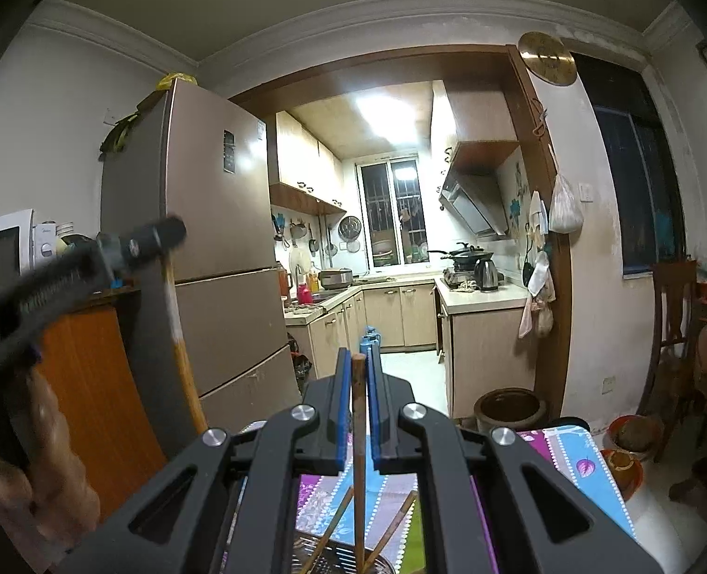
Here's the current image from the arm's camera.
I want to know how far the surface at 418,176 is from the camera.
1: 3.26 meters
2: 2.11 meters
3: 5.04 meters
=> 1
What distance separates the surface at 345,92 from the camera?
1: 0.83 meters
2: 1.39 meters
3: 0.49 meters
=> 2
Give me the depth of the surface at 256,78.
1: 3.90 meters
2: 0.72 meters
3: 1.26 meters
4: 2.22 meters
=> 3
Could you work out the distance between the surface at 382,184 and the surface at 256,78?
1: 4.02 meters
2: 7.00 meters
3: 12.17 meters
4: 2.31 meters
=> 4
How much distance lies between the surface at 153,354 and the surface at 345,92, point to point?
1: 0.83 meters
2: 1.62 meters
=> 2
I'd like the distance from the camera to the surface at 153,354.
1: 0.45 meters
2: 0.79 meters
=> 2
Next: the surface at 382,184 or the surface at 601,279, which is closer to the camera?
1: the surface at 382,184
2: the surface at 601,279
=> 2
